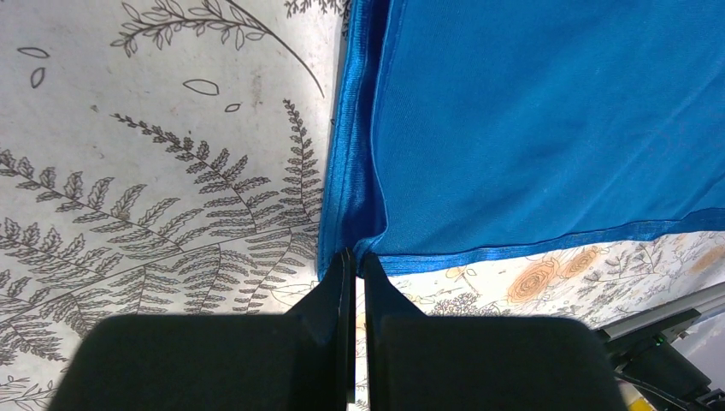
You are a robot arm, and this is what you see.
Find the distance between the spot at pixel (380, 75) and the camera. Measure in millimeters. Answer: That's 112 mm.
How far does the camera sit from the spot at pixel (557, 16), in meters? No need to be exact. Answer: Depth: 0.12 m.
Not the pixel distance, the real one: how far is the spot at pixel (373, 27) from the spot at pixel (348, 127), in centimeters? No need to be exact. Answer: About 3 cm.
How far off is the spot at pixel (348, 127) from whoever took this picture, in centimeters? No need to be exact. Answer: Depth: 12 cm.
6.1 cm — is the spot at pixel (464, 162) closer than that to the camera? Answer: no
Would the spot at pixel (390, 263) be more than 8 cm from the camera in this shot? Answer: yes
